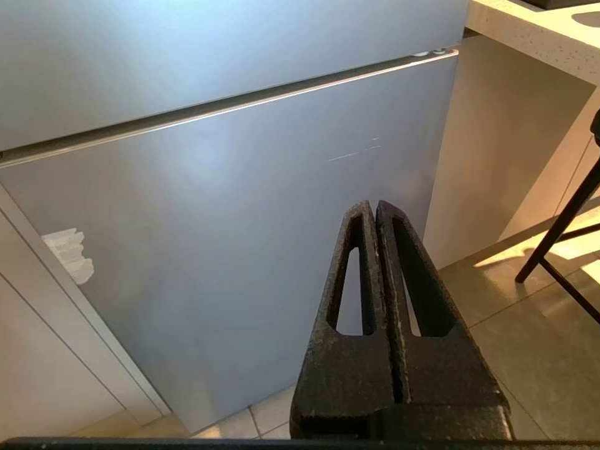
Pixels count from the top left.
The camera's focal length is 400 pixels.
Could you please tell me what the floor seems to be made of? Tiles, possibly ceramic or stone
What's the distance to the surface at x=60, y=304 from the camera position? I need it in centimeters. 68.7 cm.
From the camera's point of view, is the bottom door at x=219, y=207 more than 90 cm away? No.
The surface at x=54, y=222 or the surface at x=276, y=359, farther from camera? The surface at x=276, y=359.
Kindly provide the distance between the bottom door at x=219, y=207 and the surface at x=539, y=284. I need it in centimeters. 108.2 cm.
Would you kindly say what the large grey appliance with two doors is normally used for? It looks like a fridge, which is normally used to keep food and drinks cold.
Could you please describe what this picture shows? A closed black gripper points towards the lower door of a large grey fridge, with pale cabinet panels on either side, a speckled countertop at the upper right, and the black legs of a piece of furniture on a sunlit tiled floor.
